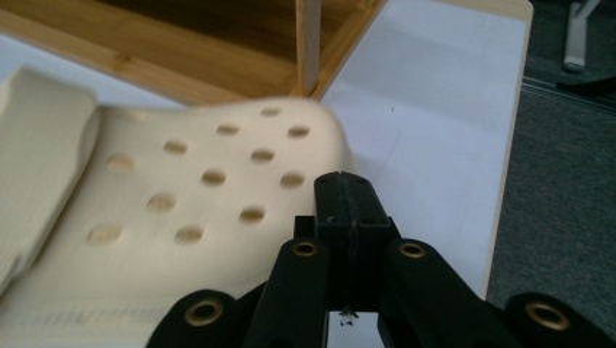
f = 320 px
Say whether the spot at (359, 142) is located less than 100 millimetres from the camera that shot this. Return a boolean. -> false
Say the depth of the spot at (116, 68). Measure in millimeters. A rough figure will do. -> Depth: 252 millimetres.
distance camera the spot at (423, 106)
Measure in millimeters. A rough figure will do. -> That's 237 millimetres.
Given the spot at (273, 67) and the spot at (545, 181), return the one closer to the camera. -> The spot at (273, 67), I think.
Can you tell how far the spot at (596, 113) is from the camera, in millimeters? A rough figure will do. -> Maybe 1076 millimetres.
